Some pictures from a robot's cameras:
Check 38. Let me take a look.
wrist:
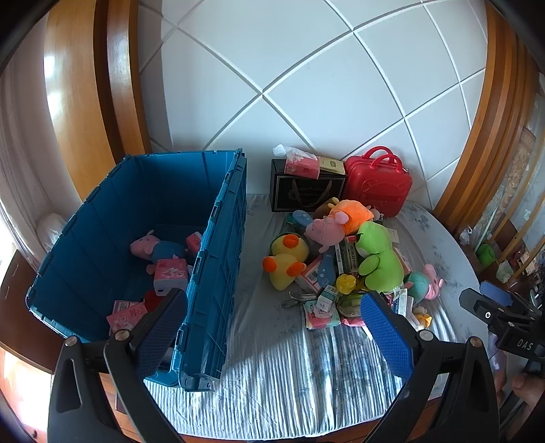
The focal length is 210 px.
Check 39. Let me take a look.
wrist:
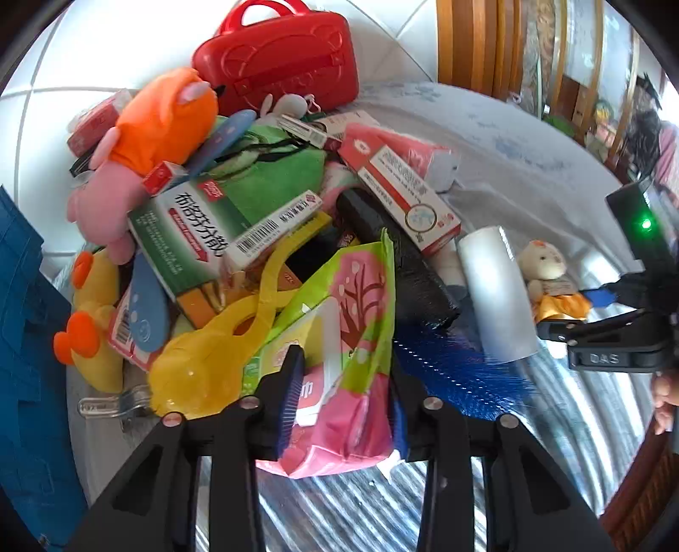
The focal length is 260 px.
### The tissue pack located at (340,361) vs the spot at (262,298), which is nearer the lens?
tissue pack located at (340,361)

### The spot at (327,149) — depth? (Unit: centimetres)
28.6

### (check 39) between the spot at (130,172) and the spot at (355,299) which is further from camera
spot at (130,172)

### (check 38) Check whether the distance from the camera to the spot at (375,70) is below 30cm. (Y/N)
N.

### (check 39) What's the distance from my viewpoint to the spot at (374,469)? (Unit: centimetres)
16.5

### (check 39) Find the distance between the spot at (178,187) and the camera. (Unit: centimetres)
19.4

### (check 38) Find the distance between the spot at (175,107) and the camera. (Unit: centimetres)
55.9

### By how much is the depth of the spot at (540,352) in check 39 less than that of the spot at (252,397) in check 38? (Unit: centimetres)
21.3

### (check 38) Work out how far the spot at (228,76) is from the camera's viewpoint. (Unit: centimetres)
51.5

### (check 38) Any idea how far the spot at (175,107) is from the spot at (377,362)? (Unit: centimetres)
100.1

